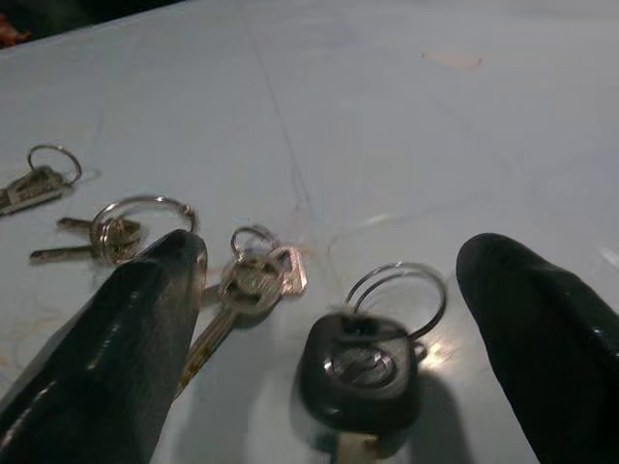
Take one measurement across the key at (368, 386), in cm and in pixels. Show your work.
True size ≈ 3.1 cm
Edges: (300, 392), (417, 382)
Size in pixels = √((417 - 300)² + (392 - 382)²) = 117 px
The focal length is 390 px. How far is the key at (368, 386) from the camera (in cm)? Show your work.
Depth = focal length × true size / size in pixels = 390 × 3.1 / 117 = 10.3 cm
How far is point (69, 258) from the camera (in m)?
0.15
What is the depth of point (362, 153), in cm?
20.7
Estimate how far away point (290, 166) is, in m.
0.20
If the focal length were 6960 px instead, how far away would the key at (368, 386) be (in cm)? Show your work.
Depth = focal length × true size / size in pixels = 6960 × 3.1 / 117 = 184.4 cm
